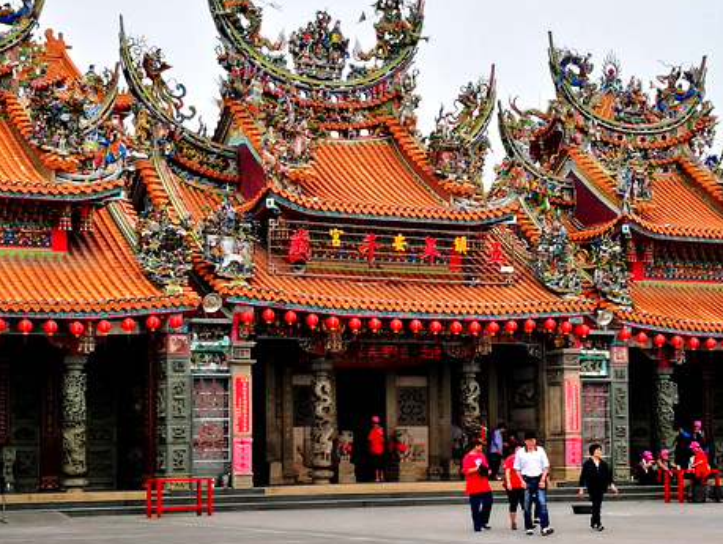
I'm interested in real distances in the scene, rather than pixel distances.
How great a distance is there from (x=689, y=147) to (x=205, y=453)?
20.6 metres

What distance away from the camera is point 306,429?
122ft

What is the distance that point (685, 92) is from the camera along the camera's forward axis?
4664 centimetres

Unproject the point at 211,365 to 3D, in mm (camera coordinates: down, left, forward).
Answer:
(2141, 3446, 33880)

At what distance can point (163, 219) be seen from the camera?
113 feet

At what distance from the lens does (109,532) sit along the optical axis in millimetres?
24821

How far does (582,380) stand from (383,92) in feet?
32.6

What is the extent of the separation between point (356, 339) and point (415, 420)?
3.17 m

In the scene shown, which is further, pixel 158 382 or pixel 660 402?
pixel 660 402

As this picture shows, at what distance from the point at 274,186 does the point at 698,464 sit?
12202 millimetres

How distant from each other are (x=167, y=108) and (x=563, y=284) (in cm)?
1123

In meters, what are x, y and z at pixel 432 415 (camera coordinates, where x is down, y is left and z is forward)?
(3.77, -1.87, 38.61)

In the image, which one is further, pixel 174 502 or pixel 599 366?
pixel 599 366

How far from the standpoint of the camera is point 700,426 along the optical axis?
1630 inches

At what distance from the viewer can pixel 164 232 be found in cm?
3386

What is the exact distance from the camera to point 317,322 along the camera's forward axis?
1369 inches

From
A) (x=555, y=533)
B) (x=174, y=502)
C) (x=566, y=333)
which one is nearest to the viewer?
(x=555, y=533)

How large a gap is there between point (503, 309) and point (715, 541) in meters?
15.3

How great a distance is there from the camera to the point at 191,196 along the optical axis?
3837 cm

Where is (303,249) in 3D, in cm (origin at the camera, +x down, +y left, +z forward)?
(-54, 144, 3657)

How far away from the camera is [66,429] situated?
108 feet

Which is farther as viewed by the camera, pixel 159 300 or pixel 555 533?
pixel 159 300

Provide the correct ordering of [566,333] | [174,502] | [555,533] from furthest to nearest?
[566,333]
[174,502]
[555,533]
